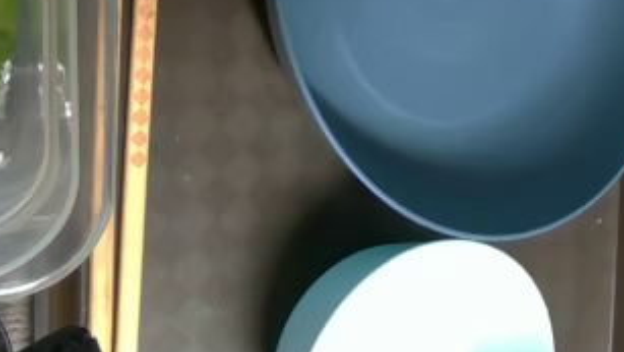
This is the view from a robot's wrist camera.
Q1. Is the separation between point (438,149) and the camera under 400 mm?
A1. yes

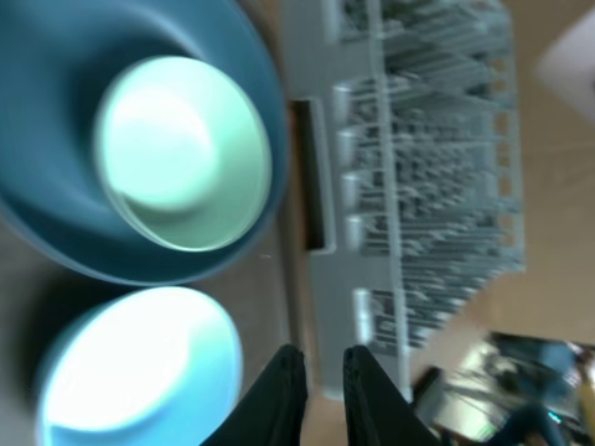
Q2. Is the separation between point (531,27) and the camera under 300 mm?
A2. no

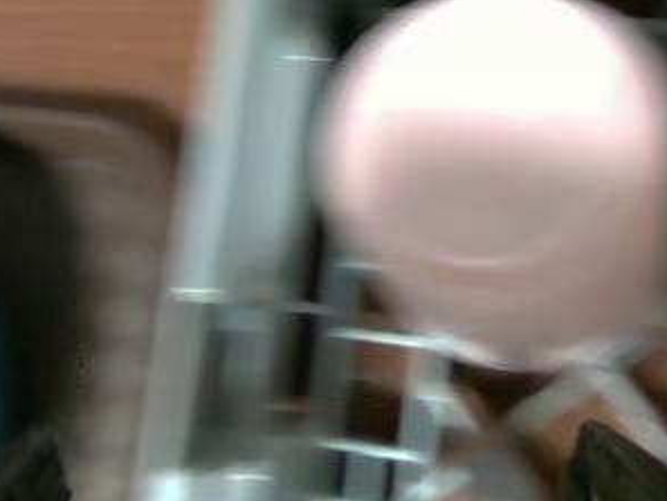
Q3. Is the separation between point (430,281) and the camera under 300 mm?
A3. yes

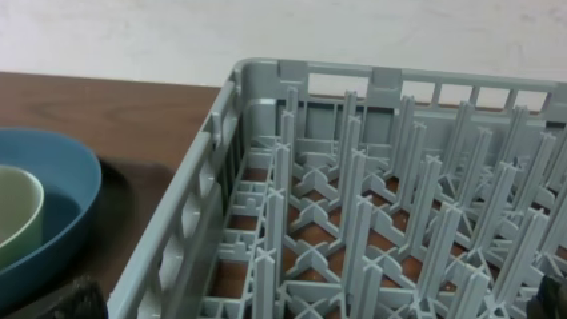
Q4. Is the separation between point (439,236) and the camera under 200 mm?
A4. no

